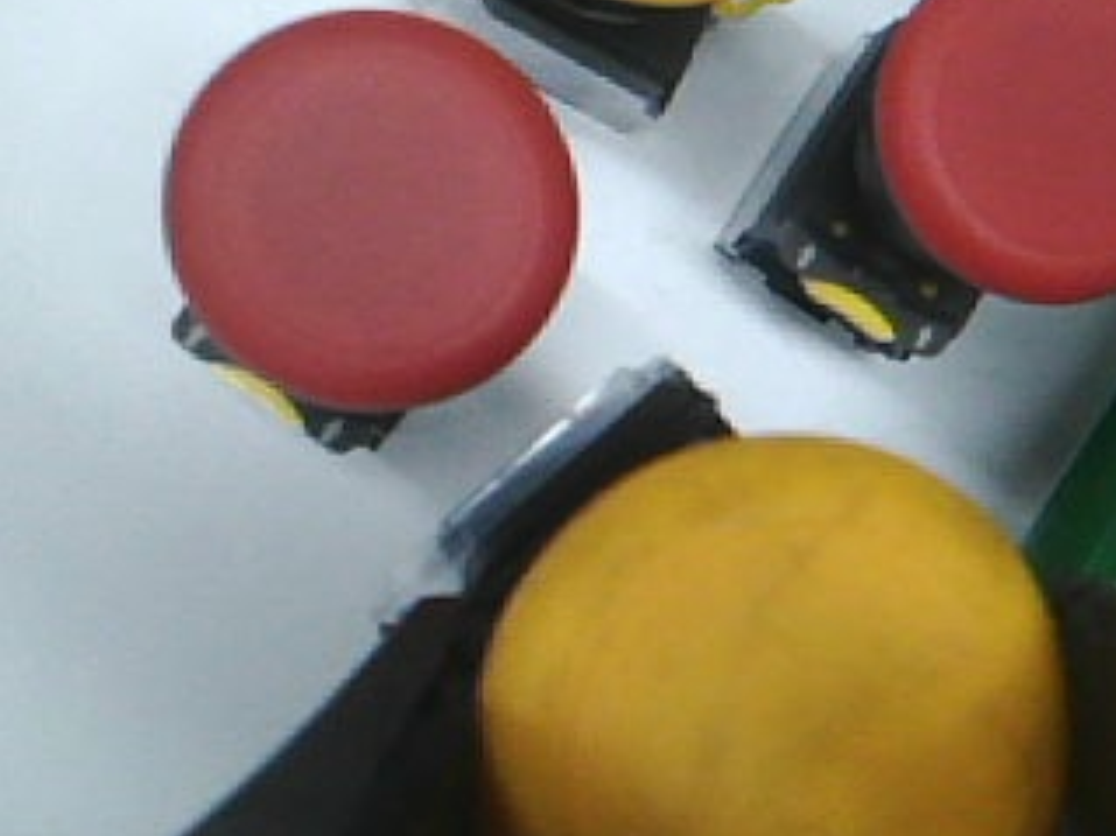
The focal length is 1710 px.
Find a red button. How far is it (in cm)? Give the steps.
Location: (369, 187)
Edges: (166, 211), (575, 211)
Size in the image = 575 - 166 = 409 px
Actual size ~ 3.8 cm
Distance = focal length * actual size / size in the image = 1710 * 3.8 / 409 = 15.9 cm
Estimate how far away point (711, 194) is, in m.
0.249
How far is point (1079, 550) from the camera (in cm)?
18.7
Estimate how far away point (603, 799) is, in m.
0.107
